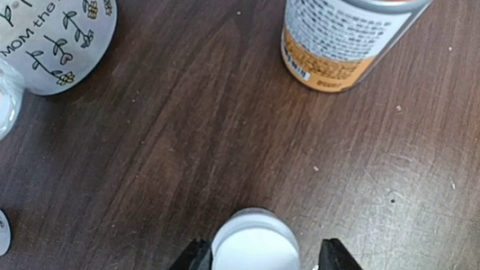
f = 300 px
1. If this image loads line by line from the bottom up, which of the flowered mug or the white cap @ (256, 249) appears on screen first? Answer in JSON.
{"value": "the white cap"}
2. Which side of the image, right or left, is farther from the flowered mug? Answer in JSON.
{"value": "right"}
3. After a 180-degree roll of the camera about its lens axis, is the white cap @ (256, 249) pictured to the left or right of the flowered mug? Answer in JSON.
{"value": "left"}
